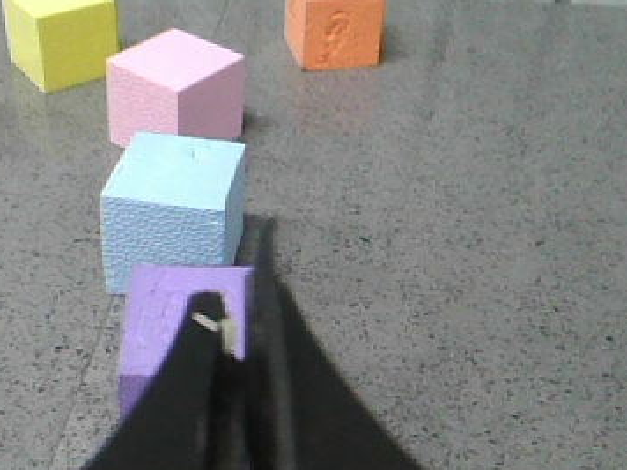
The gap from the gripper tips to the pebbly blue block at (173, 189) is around 29.7 centimetres.
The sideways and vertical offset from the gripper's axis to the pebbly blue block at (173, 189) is 3.0 centimetres left and 10.6 centimetres down.
